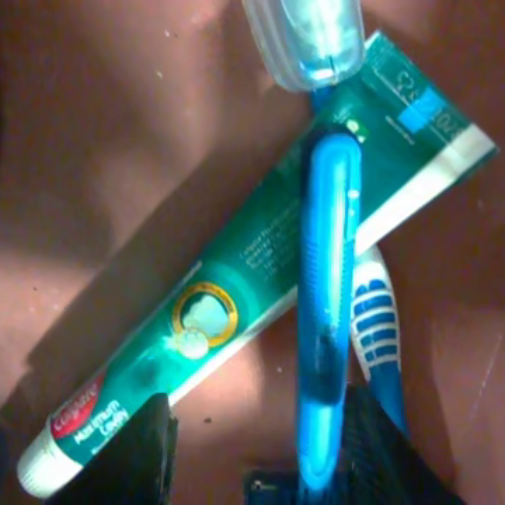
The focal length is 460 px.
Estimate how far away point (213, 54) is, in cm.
10.9
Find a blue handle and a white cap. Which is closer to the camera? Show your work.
Blue handle: pixel (333, 184), depth ≈ 8.8 cm
White cap: pixel (45, 467), depth ≈ 12.2 cm
Compare the depths: 8.8 < 12.2
Closer: blue handle
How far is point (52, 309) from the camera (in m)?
0.129
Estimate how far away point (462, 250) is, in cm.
11.9
